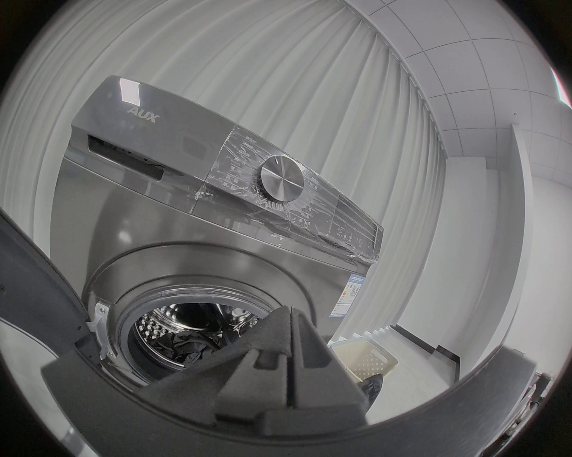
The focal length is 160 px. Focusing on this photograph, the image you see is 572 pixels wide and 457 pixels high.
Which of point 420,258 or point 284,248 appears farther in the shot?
point 420,258

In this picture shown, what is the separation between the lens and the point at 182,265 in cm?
17.5

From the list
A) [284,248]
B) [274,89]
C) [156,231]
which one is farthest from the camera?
[274,89]

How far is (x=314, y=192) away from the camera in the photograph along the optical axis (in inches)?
8.89

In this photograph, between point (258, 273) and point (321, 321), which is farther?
point (321, 321)

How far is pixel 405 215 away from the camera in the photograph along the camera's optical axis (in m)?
1.16

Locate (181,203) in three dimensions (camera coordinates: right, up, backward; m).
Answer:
(-0.116, 0.028, -0.152)

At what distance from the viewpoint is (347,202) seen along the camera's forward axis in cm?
26.7

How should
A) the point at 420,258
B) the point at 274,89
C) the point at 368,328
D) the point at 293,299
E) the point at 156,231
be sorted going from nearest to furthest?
1. the point at 156,231
2. the point at 293,299
3. the point at 274,89
4. the point at 368,328
5. the point at 420,258

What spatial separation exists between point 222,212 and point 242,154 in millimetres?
73

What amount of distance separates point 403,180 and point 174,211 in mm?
1471

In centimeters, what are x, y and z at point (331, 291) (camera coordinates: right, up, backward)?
(9.1, -12.6, -28.8)

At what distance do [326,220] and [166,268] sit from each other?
23.9cm

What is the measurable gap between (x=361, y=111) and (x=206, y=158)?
1042 millimetres

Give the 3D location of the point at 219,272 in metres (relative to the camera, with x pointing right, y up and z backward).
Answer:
(-0.090, -0.061, -0.199)

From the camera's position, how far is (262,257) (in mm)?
209

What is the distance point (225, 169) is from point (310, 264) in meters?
0.19

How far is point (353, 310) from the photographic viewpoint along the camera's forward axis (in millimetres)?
1070

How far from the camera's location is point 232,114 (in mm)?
526

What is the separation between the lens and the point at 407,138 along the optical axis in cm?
102.4

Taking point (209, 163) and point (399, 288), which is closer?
point (209, 163)

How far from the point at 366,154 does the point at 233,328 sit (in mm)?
1136

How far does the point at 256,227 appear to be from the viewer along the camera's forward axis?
0.639 ft
